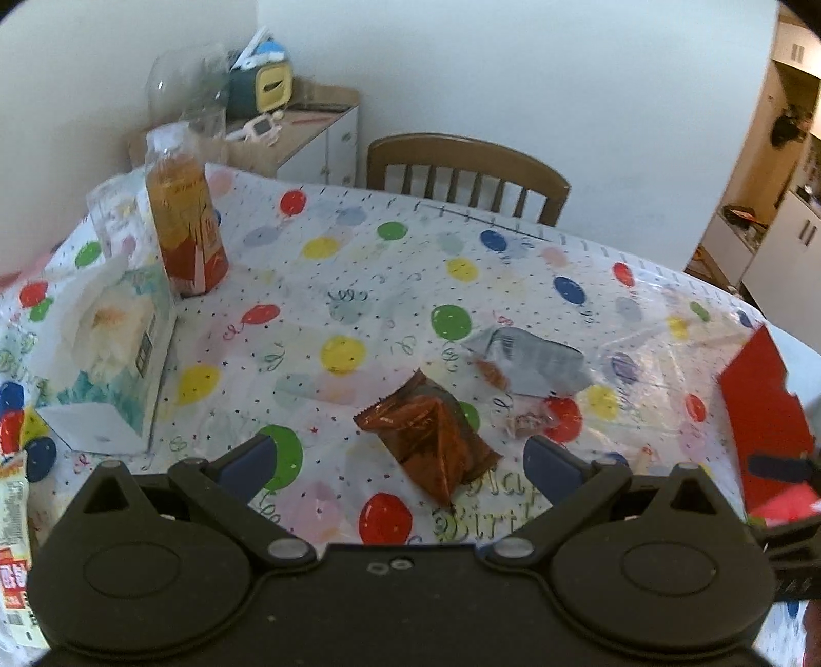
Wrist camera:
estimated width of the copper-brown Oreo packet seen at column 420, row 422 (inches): 2.3
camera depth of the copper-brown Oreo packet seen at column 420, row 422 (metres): 0.249
